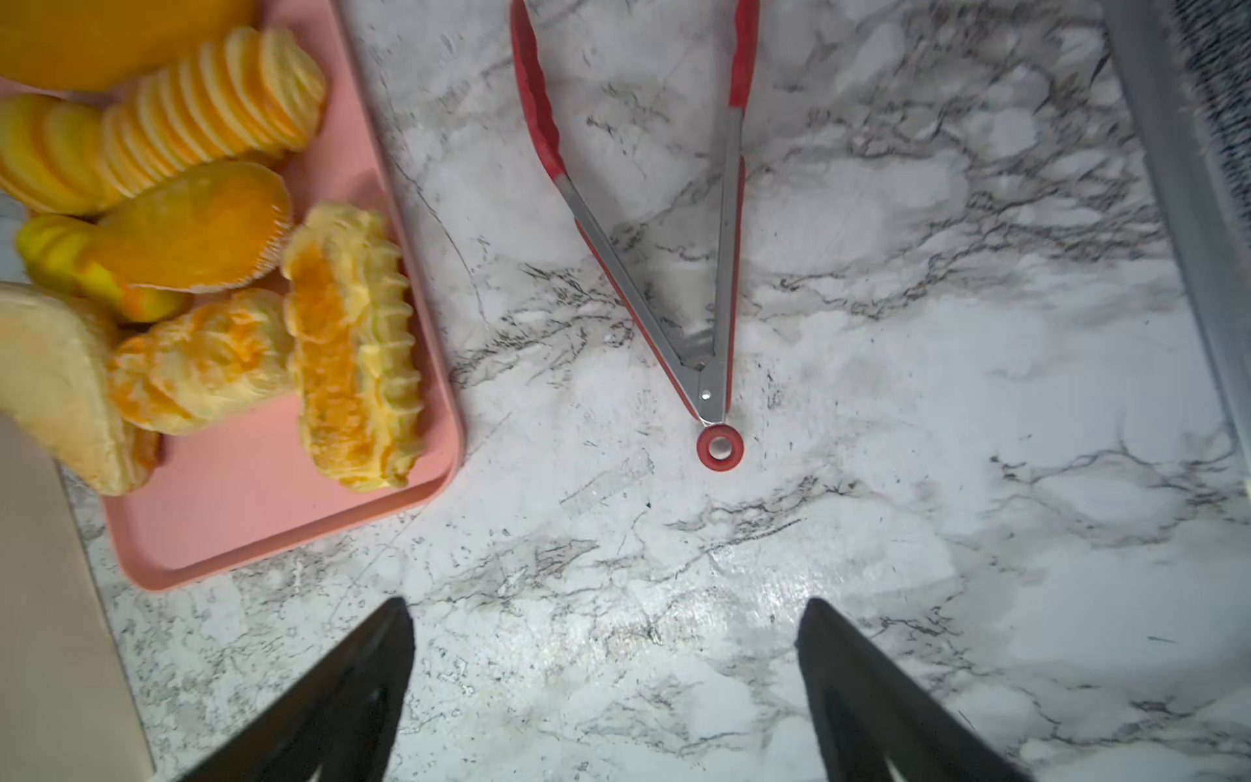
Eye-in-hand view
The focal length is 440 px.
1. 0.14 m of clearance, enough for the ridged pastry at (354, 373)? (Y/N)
Y
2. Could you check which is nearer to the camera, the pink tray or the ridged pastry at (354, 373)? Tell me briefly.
Looks like the ridged pastry.
